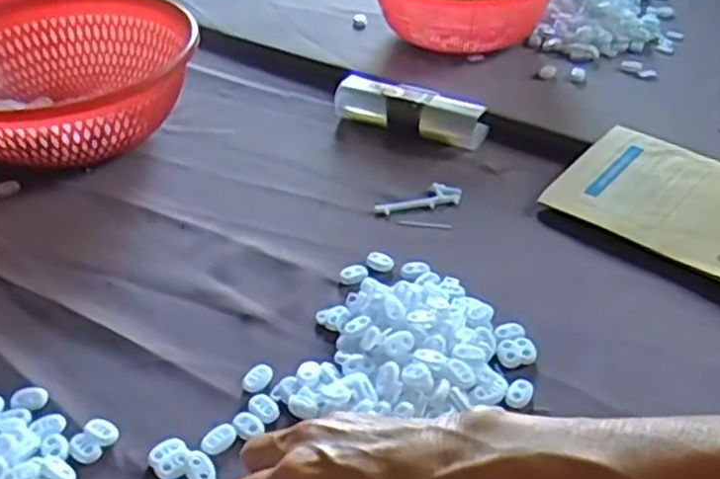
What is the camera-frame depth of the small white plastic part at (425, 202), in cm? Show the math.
Opposite edges: (374, 206), (461, 191)
Physical size across the line of sight ≈ 7.8 cm
Size in pixels = √((461 - 374)² + (206 - 191)²) = 88 px
Focal length ≈ 750 px
Depth = focal length × physical size / size in pixels = 750 × 7.8 / 88 = 66.5 cm
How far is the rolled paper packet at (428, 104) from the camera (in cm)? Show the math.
Opposite edges: (336, 90), (489, 129)
Physical size across the line of sight ≈ 15.8 cm
Size in pixels = √((489 - 336)² + (129 - 90)²) = 158 px
Depth = focal length × physical size / size in pixels = 750 × 15.8 / 158 = 75.0 cm
